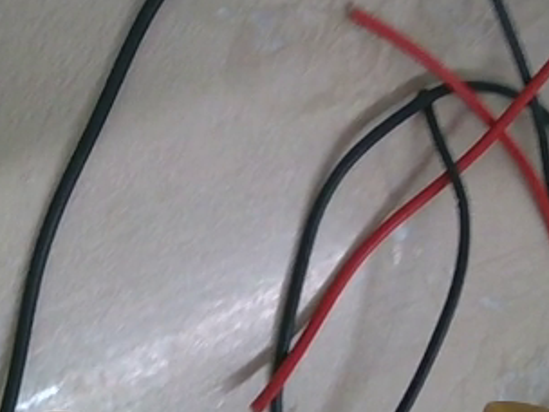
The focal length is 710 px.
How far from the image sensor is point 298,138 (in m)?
0.175

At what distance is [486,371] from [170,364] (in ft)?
0.341

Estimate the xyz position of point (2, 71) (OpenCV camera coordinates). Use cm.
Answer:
(-5.5, -2.7, 14.1)

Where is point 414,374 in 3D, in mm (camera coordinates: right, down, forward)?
(40, 48, 203)

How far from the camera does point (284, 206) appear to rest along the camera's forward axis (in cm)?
17.6

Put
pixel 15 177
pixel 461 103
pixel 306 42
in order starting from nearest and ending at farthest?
1. pixel 15 177
2. pixel 306 42
3. pixel 461 103

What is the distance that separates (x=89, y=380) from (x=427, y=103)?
10.9 cm

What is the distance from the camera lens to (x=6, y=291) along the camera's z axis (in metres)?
0.149

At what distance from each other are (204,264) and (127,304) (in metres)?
0.020

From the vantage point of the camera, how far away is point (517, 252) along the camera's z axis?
217 millimetres

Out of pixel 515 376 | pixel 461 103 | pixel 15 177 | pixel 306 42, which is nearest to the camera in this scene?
pixel 15 177

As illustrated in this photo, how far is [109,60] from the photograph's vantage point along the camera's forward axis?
0.150m

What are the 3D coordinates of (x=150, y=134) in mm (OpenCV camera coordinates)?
(-28, -16, 158)

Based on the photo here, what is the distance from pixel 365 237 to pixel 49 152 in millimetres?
85

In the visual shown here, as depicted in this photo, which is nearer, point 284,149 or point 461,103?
point 284,149

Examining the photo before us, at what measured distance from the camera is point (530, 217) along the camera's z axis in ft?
0.712

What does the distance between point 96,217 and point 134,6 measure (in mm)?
47

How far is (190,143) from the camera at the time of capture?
6.39 inches

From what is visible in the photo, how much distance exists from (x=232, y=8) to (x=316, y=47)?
0.080 ft

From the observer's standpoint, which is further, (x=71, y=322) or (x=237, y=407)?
(x=237, y=407)

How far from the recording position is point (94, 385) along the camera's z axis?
162mm

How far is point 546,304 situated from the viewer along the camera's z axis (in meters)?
0.227
